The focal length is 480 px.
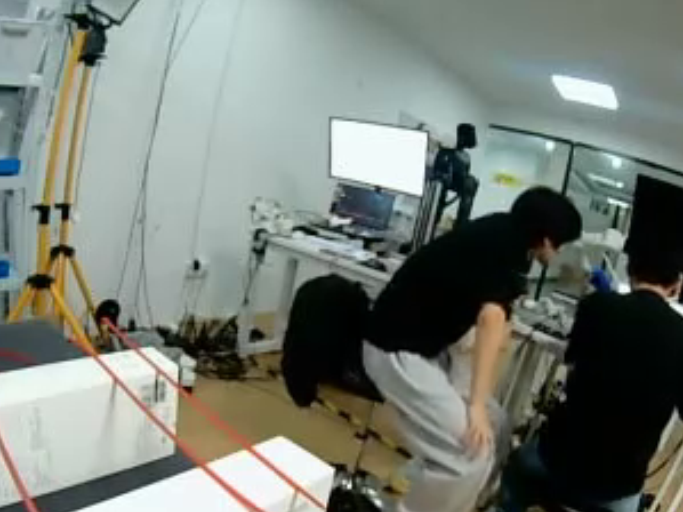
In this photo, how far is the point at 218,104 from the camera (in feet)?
9.543

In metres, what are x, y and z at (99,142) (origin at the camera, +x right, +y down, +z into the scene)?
(-1.285, -0.667, 2.342)

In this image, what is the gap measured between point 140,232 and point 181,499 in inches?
104.54

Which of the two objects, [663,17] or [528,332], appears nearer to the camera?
[528,332]

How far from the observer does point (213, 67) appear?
9.212 ft

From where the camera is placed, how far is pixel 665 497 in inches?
74.95

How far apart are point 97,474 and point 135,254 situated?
2.480 m

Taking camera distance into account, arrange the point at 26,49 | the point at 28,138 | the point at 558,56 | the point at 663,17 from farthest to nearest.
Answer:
the point at 558,56 → the point at 663,17 → the point at 28,138 → the point at 26,49

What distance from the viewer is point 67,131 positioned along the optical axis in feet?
6.977

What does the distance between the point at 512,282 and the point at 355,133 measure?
1.536 m

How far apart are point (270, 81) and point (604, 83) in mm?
2880

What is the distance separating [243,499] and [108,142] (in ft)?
8.382

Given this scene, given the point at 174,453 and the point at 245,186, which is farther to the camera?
the point at 245,186

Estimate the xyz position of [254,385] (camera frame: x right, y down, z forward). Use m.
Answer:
(-0.458, 0.672, 2.440)

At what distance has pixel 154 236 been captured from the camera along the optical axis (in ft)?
9.049

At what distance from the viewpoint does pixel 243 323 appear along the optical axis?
8.801 ft

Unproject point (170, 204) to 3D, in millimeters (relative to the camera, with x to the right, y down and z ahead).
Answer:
(-1030, -341, 2806)

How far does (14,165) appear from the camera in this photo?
170.3cm

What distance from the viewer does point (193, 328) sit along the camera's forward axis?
279.2 centimetres

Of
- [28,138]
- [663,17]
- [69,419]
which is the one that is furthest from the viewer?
[663,17]

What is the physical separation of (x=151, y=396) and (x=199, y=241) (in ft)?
8.868

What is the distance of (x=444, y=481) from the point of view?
128.5 cm

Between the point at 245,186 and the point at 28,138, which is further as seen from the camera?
the point at 245,186
